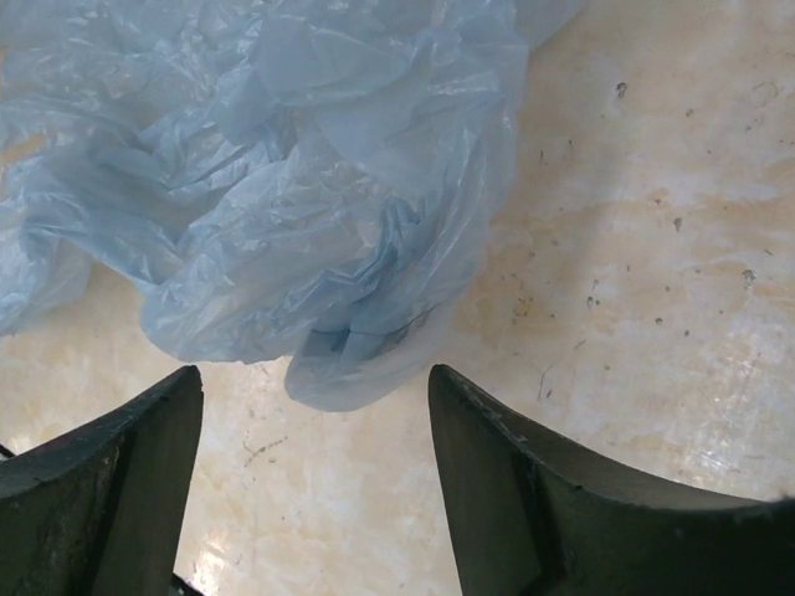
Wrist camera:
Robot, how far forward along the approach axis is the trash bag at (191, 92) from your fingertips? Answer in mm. about 169 millimeters
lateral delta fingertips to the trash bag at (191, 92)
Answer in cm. 6.4 centimeters to the left
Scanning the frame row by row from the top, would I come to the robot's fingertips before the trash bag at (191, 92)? no
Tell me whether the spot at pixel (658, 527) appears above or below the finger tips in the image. below
